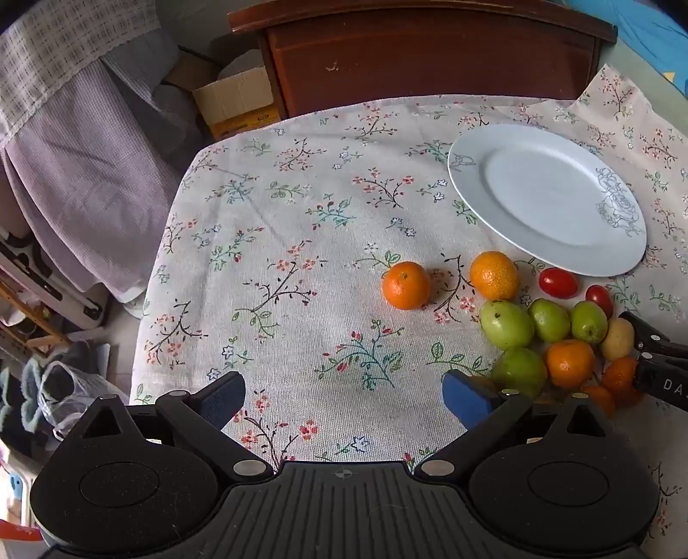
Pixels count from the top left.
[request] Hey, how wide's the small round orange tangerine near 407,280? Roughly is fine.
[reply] About 3 centimetres.
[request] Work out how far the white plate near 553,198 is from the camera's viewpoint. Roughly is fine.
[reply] About 23 centimetres.
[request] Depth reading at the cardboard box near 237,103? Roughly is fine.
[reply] About 42 centimetres.
